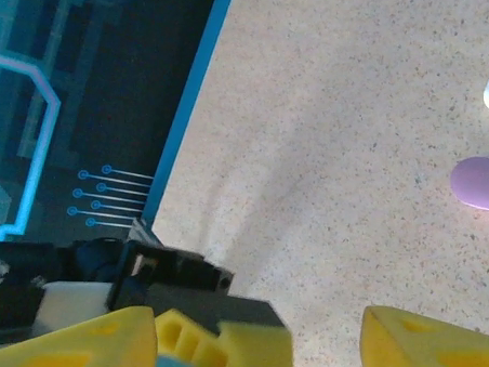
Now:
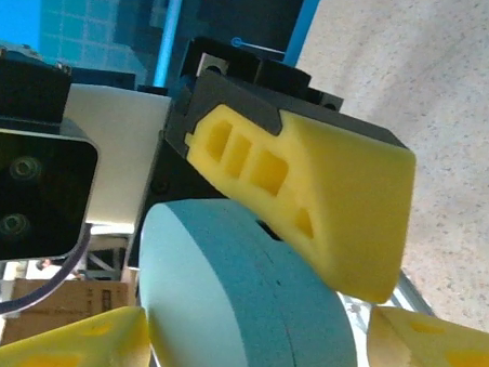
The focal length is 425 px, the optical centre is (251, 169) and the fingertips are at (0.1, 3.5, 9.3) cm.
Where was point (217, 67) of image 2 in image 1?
[150, 266]
